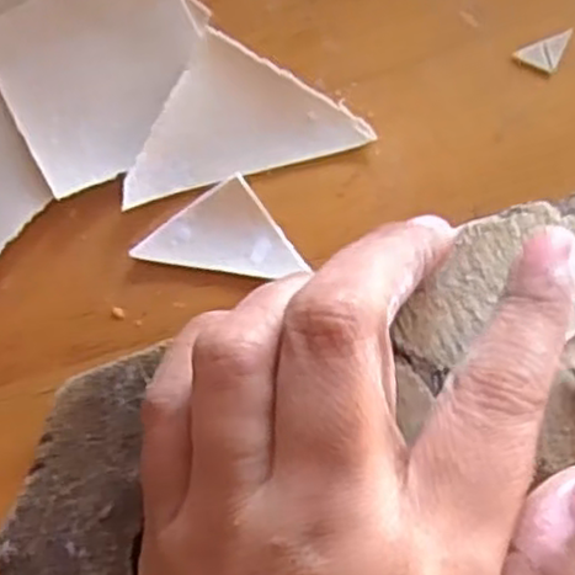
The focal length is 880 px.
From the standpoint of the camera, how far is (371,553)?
0.159 m

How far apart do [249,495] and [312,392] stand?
0.024m

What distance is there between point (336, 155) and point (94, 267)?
67 mm

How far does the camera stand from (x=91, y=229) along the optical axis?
217 mm

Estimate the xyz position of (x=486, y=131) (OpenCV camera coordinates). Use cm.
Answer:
(4.9, -3.9, 23.1)

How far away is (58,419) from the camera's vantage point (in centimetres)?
20.0

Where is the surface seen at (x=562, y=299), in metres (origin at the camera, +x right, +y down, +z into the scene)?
(0.057, 0.003, 0.191)

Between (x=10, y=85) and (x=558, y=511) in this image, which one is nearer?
(x=558, y=511)

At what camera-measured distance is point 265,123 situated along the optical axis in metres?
0.223

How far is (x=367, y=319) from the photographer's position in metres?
0.167

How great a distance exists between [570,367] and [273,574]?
0.297ft

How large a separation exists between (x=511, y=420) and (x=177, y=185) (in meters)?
0.099

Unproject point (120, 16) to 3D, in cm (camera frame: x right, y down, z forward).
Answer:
(-4.2, -6.8, 22.4)

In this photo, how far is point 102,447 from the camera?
19.8 centimetres

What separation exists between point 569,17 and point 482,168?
0.044m

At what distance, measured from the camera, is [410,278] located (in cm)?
18.3

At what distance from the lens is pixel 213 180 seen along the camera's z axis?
0.726 feet

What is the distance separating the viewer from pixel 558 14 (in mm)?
235

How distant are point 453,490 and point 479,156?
0.097m
